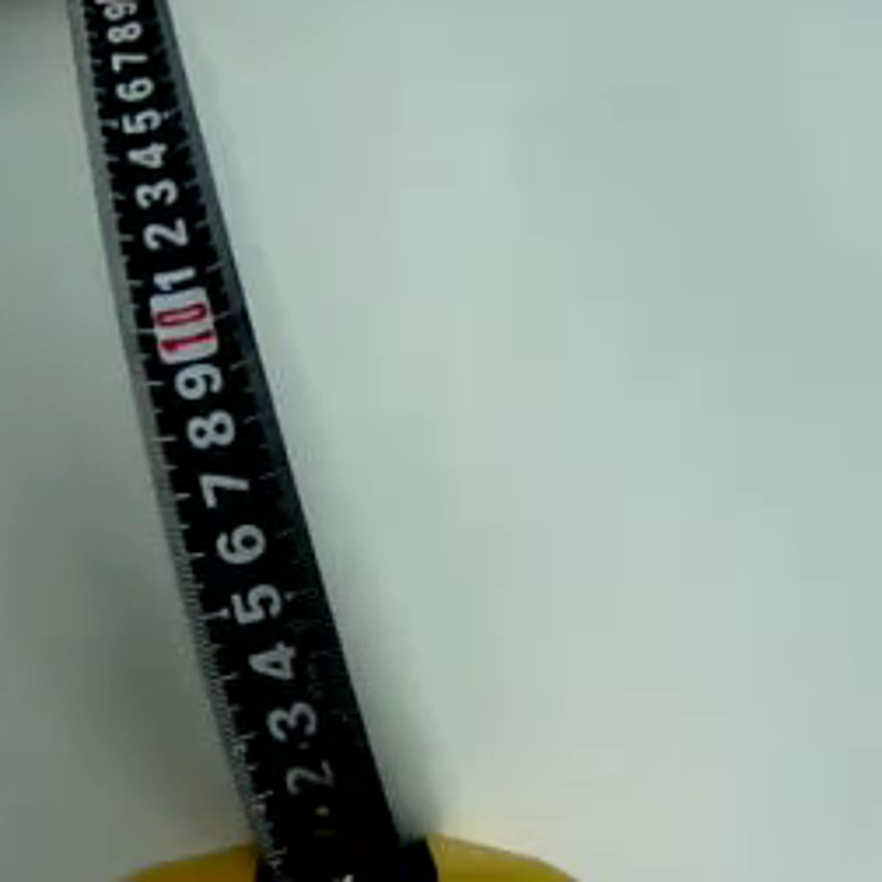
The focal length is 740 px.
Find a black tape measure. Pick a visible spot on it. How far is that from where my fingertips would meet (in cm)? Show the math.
Where the fingertips would meet: pixel (379, 832), depth ≈ 12.5 cm
Black tape measure: pixel (267, 645), depth ≈ 11.1 cm
Ahead = object depth - fingertip depth = 11.1 - 12.5 = -1.4 cm
Right of the fingertips ≈ -1.8 cm
Down from the fingertips ≈ -3.9 cm
Straight-line distance = √(ahead² + right² + down²) = √((-1.4)² + (-1.8)² + (-3.9)²) = 4.5 cm
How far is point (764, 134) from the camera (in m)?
0.14
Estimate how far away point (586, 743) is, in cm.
12.7
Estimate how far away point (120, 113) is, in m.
0.13
